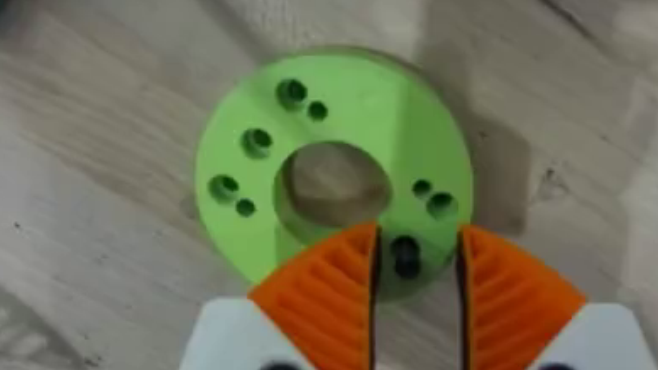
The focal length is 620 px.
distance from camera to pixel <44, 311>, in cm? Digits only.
25.4
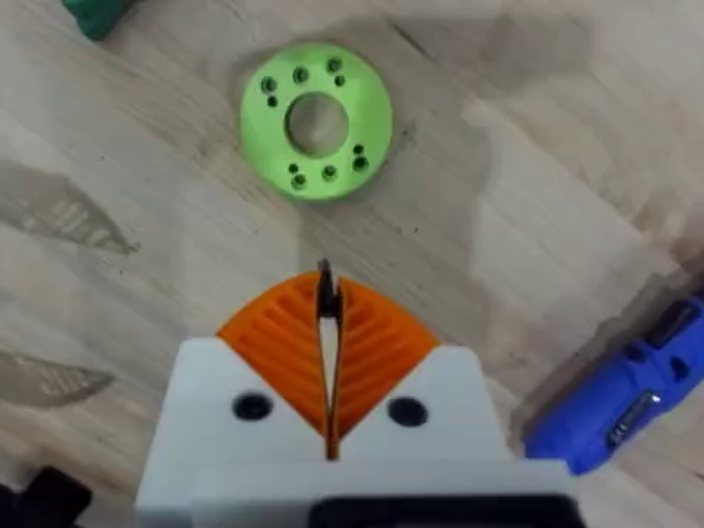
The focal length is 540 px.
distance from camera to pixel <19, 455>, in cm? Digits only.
41.1
